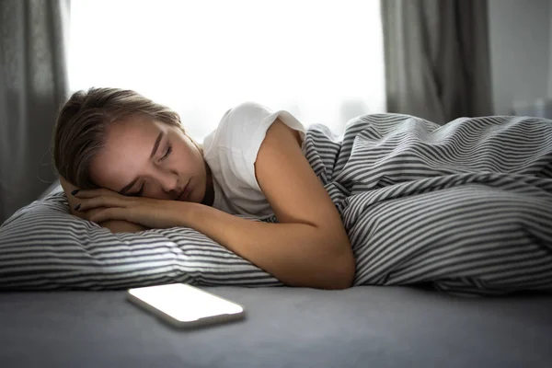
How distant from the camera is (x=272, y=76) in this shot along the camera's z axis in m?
2.40

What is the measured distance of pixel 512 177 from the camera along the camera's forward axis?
987 millimetres

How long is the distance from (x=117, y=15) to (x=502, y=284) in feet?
6.65

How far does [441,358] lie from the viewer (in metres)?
0.56

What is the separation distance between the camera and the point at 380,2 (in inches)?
93.7

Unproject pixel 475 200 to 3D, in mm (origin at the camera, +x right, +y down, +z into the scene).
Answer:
(344, 28, 893)

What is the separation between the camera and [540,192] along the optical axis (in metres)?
0.95

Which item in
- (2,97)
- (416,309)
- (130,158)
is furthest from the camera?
(2,97)

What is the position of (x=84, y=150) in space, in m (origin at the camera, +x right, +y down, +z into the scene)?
(-0.43, -0.08, 1.17)

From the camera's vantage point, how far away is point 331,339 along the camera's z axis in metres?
0.62

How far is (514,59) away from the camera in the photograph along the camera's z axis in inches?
101

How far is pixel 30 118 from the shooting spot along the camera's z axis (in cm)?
222

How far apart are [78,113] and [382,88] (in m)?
1.56

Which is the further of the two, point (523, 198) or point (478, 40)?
point (478, 40)

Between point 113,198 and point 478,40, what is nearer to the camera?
point 113,198

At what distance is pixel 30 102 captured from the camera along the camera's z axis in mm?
2219

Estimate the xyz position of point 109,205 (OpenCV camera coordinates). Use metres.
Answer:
(-0.39, 0.05, 1.20)

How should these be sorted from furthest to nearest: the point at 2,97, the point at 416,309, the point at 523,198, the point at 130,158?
the point at 2,97
the point at 130,158
the point at 523,198
the point at 416,309

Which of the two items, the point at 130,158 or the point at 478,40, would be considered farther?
the point at 478,40

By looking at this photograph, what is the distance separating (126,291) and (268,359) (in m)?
0.42

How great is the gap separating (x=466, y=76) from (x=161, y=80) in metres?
1.41

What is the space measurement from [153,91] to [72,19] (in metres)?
0.46

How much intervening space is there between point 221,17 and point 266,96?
41 centimetres
